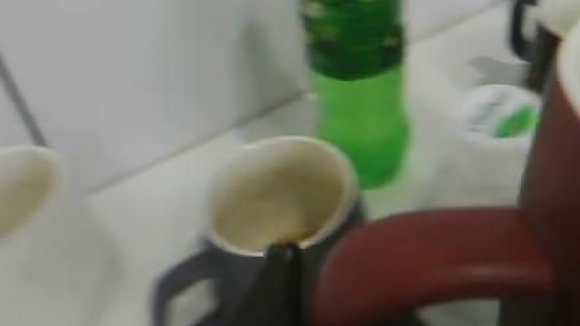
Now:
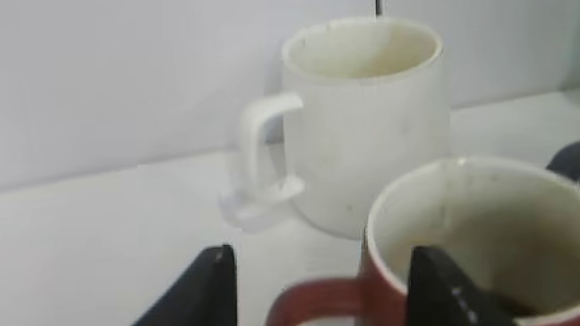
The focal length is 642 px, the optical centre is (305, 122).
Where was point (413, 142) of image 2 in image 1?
[58, 275]
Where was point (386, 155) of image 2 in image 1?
[34, 296]
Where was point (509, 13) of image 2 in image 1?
[163, 83]
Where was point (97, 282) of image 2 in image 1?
out of view
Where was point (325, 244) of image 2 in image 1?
out of view
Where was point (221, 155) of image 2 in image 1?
out of view
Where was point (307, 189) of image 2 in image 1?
out of view
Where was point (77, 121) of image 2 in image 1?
out of view
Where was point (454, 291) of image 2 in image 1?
on the gripper
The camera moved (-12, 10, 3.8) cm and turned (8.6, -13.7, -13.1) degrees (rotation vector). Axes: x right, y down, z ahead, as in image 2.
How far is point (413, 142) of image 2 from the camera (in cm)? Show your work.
Match in image 1: (58, 275)
Lens distortion: small
Corrected for the turn = (58, 275) rotated by (-8.6, 13.7, 13.1) degrees = (177, 324)
Shift in x = 177 - 413 = -236 px
Pixels from centre = 177 - 305 = -128 px
Depth = (focal length · move right - pixels from centre · move ahead) / shift = (642 · (-12) - (-128) · 3.8) / (-236) = (-7704 - (-486.4)) / (-236) = -7217.6 / (-236) = 30.6 cm
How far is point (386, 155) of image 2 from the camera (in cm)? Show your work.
Match in image 1: (34, 296)
Lens distortion: small
Corrected for the turn = (34, 296) rotated by (-8.6, 13.7, 13.1) degrees = (151, 338)
Shift in x = 151 - 386 = -235 px
Pixels from centre = 151 - 305 = -154 px
Depth = (focal length · move right - pixels from centre · move ahead) / shift = (642 · (-12) - (-154) · 3.8) / (-235) = (-7704 - (-585.2)) / (-235) = -7118.8 / (-235) = 30.3 cm
